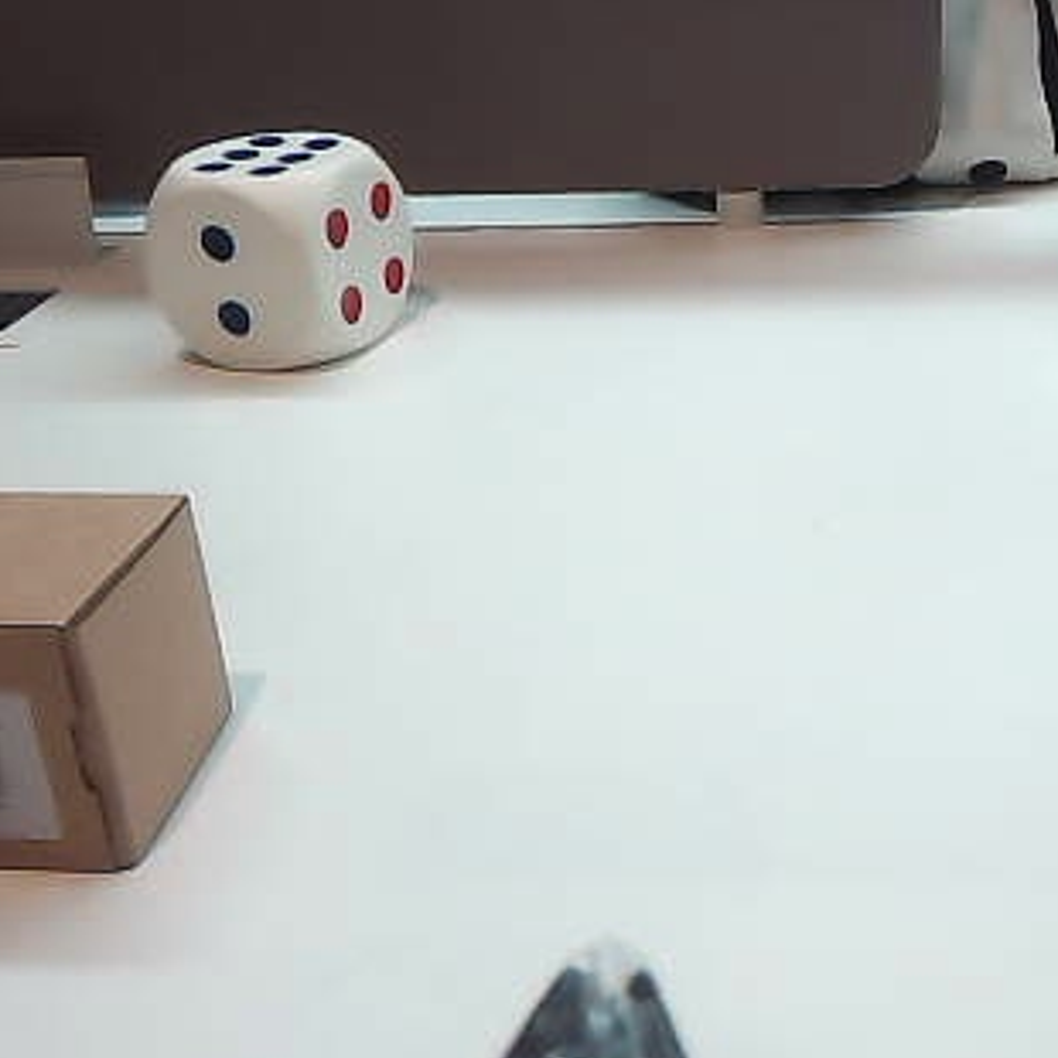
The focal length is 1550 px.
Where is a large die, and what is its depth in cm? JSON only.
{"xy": [278, 230], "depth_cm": 61.0}
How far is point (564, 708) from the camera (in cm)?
41.6
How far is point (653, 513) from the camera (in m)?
0.51
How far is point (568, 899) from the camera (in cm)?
35.0
